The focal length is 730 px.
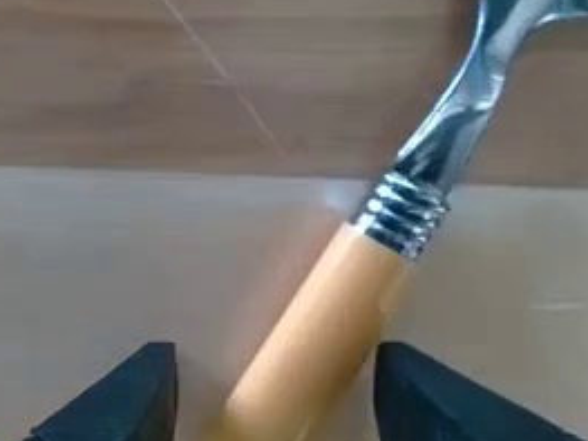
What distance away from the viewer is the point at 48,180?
0.096 metres

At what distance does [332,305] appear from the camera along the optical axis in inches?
4.22

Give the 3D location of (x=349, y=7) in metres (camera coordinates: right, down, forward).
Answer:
(0.007, -0.029, 0.100)

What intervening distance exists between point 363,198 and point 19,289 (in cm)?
5.2

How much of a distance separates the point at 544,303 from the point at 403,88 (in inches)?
1.77

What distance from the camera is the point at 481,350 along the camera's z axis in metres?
0.123

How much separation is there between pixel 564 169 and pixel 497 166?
0.038 feet

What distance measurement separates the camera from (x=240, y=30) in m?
0.097

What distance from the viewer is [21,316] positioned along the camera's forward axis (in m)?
0.100

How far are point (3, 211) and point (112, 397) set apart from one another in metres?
0.032

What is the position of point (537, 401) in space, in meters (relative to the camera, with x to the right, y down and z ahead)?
(0.042, 0.032, 0.130)

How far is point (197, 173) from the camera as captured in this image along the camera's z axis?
101 mm

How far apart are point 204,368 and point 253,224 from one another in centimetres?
2.4

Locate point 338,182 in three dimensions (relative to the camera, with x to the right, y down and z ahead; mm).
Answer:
(6, -5, 107)

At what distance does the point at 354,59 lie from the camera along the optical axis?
10.3 cm

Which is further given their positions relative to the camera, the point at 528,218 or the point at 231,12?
the point at 528,218

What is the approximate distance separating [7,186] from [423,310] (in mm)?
66

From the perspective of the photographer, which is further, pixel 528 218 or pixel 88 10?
pixel 528 218

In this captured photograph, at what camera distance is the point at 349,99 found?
104mm

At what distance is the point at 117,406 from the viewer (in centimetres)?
7.8
